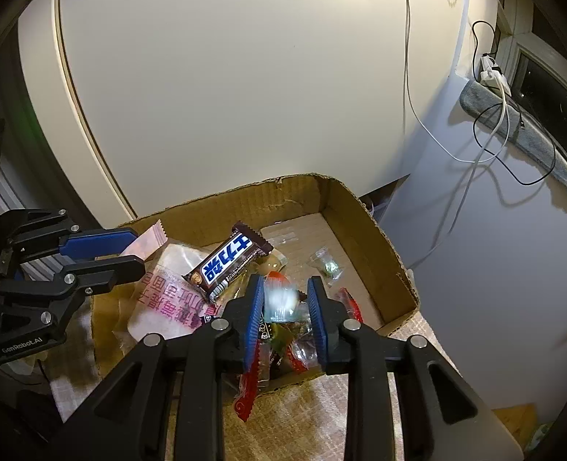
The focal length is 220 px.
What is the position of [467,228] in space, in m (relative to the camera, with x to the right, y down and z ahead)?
(0.473, -0.003, 0.433)

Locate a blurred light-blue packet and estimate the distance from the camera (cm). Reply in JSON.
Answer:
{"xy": [281, 299], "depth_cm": 15.9}

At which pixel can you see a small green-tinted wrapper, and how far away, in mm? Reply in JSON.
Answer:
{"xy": [327, 265], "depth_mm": 216}

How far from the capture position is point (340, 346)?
72 millimetres

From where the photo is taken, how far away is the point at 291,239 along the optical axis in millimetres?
248

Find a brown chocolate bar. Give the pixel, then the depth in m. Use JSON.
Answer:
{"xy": [228, 261], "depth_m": 0.174}

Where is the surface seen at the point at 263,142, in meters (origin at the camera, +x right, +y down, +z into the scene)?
(-0.024, -0.106, 0.254)

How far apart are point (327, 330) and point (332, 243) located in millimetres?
176

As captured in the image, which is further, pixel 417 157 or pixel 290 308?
pixel 417 157

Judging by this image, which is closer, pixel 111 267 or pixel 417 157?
pixel 111 267

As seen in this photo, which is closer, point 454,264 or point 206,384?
point 206,384

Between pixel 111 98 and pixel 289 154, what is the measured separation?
22.8cm

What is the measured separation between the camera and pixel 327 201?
25.8cm

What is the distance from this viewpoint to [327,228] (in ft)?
0.85

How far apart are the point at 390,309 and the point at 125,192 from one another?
29.2 cm

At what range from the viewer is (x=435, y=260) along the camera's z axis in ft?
1.85

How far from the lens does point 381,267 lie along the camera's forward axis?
0.626 feet

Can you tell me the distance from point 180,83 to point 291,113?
13.5cm

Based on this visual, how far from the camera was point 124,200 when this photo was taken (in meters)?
0.20

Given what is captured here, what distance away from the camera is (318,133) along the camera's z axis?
0.944 ft
